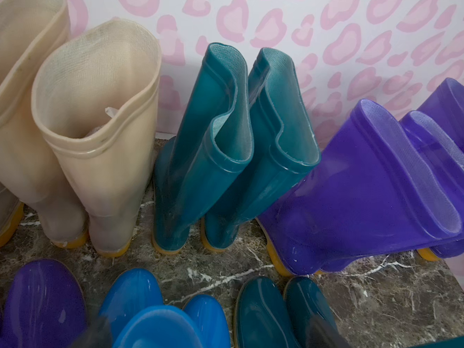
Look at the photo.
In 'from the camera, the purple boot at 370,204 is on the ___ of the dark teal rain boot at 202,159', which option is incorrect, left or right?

Left

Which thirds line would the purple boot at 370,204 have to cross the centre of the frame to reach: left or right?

Left

